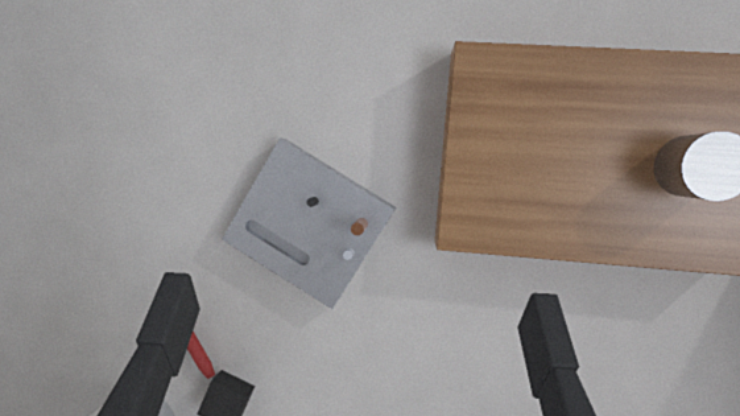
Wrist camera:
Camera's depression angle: 83 deg
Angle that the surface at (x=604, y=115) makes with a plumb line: 90 deg
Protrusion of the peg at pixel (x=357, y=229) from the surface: 2 centimeters
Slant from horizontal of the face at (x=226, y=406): 0 deg
